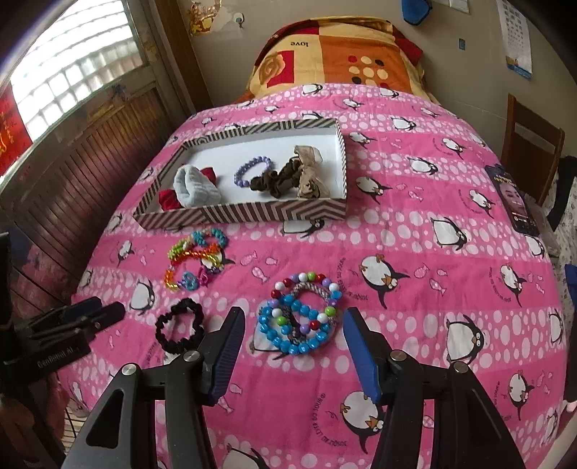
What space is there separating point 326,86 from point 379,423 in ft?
2.08

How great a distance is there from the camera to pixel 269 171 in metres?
0.30

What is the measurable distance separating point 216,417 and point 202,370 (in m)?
0.15

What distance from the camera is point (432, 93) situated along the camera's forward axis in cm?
51.8

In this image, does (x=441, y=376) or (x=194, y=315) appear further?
(x=194, y=315)

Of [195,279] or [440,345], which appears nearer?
[440,345]

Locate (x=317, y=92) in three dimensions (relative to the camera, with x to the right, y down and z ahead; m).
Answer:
(0.068, -0.398, 0.434)

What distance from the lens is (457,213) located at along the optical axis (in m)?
0.24

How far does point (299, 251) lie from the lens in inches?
9.72

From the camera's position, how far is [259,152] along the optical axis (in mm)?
373

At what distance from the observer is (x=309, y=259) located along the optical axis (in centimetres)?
23.9

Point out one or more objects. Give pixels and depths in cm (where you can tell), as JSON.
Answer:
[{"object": "striped box", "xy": [245, 213], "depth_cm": 26.6}, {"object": "orange quilt", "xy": [342, 54]}, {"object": "black scrunchie", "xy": [179, 325], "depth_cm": 21.9}, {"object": "pink blanket", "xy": [414, 260], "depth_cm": 21.7}]

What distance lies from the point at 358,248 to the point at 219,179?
0.26 m

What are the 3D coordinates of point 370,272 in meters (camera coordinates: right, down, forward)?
(0.083, 0.018, 0.218)

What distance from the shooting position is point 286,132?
381 millimetres

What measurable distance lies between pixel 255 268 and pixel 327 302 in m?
0.09

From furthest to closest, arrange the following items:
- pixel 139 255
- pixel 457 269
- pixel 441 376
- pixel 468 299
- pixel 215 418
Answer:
pixel 139 255, pixel 457 269, pixel 468 299, pixel 215 418, pixel 441 376

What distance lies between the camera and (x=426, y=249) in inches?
8.72
